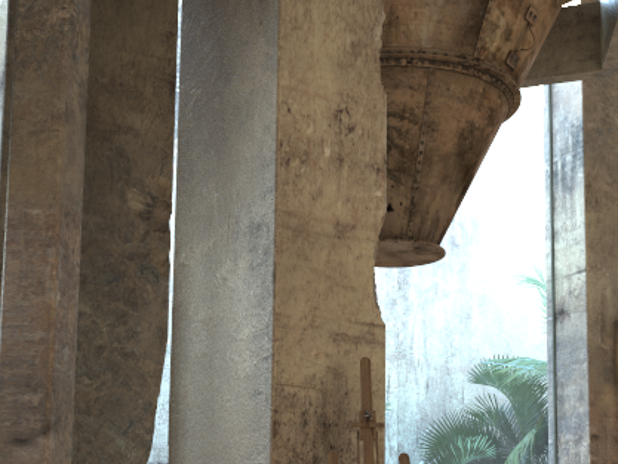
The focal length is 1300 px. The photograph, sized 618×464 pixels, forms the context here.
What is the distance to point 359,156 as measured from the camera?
6.41m

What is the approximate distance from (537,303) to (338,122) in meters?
55.6

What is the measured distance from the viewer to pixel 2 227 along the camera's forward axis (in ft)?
29.8

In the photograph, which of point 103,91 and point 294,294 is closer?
point 294,294

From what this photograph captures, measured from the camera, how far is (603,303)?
46.9 ft

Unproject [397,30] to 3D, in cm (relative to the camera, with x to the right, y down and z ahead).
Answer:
(63, -143, 961)

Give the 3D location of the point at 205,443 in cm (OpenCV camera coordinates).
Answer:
(-51, 104, 634)

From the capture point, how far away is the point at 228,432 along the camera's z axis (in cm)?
615

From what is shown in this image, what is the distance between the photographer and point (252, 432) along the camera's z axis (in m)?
5.95

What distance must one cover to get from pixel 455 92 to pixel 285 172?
12.7ft

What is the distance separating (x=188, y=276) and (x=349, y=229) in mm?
988

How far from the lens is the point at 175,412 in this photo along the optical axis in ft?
21.9

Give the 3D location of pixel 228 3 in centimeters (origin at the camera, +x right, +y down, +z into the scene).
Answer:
(-41, -116, 685)

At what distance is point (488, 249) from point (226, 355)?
52045mm

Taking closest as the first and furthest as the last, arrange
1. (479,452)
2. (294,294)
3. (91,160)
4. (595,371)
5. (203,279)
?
(294,294), (203,279), (91,160), (595,371), (479,452)

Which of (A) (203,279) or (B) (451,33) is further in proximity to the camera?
(B) (451,33)

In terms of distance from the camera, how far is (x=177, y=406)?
6681 millimetres

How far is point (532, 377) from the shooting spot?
56883 mm

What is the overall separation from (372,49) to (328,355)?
158 cm

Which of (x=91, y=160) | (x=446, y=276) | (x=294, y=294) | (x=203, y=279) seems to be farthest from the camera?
(x=446, y=276)

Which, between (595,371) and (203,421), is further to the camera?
(595,371)

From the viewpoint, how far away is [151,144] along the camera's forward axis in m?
9.87

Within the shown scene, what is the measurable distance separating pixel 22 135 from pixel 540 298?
53093 mm
